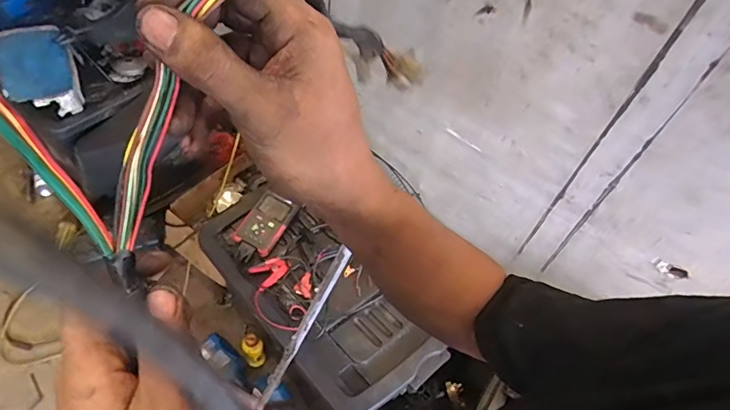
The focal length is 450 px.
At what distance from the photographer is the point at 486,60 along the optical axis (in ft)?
3.493

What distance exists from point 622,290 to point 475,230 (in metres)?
0.385

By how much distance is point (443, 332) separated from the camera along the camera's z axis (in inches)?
14.90

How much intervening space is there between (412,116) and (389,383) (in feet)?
2.351

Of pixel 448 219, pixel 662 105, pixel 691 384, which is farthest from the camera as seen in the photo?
pixel 448 219

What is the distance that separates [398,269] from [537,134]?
856 mm

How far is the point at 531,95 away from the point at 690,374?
34.30 inches

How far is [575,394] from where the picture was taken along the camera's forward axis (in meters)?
0.282

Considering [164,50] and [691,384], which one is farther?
[691,384]

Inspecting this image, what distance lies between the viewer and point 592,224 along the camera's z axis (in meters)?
1.079

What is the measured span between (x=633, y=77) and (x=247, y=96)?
89.3 centimetres

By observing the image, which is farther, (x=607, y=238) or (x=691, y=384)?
(x=607, y=238)

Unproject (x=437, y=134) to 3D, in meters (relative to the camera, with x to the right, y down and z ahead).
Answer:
(0.198, -0.193, 1.283)

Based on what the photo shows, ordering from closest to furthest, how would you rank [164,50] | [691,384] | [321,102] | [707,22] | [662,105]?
[164,50] < [321,102] < [691,384] < [707,22] < [662,105]

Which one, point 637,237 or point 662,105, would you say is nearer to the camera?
point 662,105

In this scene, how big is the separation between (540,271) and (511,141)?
377 millimetres

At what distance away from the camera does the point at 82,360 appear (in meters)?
0.193

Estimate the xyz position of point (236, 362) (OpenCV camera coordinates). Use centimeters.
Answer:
(-42.7, 52.3, 145.7)

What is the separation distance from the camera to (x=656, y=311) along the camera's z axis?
0.959 feet

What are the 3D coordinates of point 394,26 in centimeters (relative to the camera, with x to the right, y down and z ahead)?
(7.3, -45.0, 117.7)

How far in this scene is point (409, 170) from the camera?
1.439 metres

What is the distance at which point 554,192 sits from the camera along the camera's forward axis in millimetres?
1107

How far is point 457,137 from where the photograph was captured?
123.8 cm
